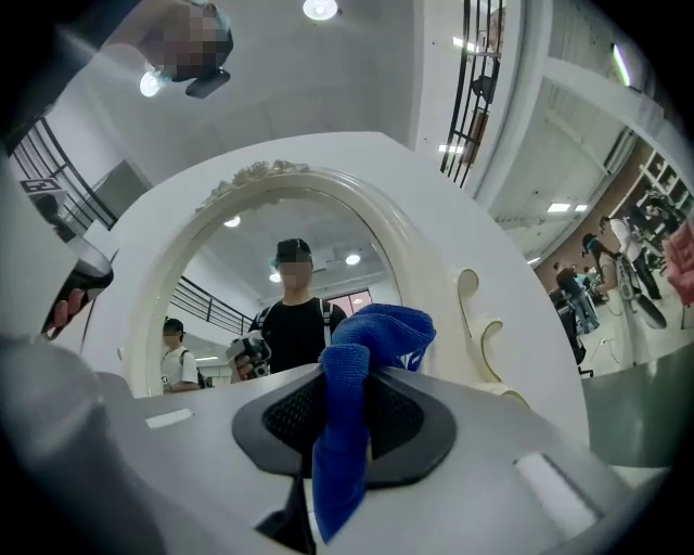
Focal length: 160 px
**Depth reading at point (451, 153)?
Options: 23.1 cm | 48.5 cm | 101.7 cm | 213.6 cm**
213.6 cm

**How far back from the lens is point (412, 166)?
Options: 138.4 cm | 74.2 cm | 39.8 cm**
39.8 cm

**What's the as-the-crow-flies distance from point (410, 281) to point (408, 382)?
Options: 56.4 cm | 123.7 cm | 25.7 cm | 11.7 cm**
11.7 cm

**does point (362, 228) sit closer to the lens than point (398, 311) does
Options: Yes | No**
No

